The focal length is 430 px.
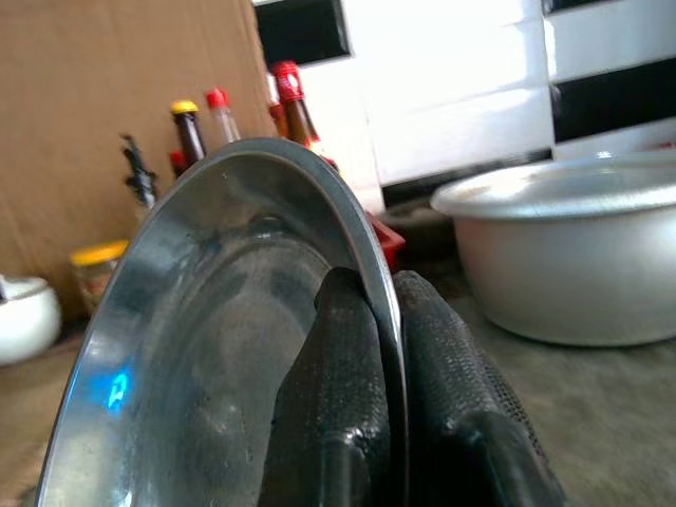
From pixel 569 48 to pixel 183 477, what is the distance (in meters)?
0.763

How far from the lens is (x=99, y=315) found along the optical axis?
19.0 centimetres

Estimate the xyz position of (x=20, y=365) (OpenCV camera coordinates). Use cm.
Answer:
(-41.6, 15.3, 55.5)

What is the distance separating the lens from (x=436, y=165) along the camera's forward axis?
68.6 centimetres

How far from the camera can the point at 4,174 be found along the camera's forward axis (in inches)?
24.65

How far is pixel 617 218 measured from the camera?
275mm

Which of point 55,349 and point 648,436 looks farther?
point 55,349

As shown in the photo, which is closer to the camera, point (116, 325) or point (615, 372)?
point (116, 325)

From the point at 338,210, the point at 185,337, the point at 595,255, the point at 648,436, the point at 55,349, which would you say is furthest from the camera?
the point at 55,349

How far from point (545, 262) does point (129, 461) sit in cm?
28.9

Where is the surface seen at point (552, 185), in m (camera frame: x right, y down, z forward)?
(0.228, -0.067, 0.453)

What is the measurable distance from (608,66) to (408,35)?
32.4 centimetres

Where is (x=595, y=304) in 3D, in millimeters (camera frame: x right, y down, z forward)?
(188, 41, 313)

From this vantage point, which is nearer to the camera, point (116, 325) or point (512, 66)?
point (116, 325)

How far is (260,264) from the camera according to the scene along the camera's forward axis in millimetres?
168

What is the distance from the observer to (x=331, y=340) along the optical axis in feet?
0.219

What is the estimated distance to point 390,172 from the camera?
2.242ft

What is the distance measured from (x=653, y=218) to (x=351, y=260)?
27.0 centimetres

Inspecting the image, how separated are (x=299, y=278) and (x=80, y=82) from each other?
0.627 metres

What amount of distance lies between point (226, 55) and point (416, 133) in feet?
1.001

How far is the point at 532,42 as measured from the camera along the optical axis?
65.6 centimetres

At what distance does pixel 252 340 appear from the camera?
160mm

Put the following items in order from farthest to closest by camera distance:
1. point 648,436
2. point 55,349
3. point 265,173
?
point 55,349
point 648,436
point 265,173
